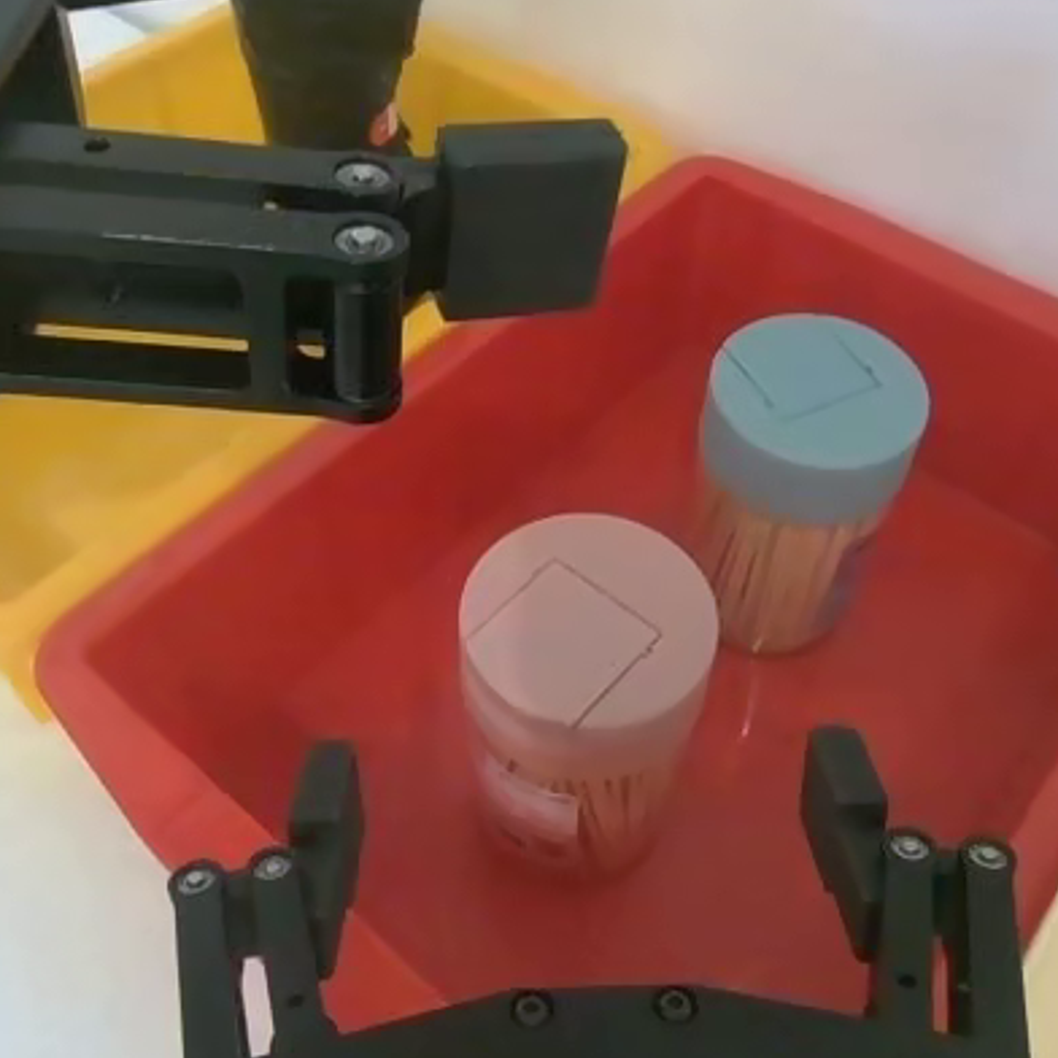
Q: open gripper how much for the pink-lid jar at (589, 616)?
[A] 2 in
[B] 3 in
A: [A] 2 in
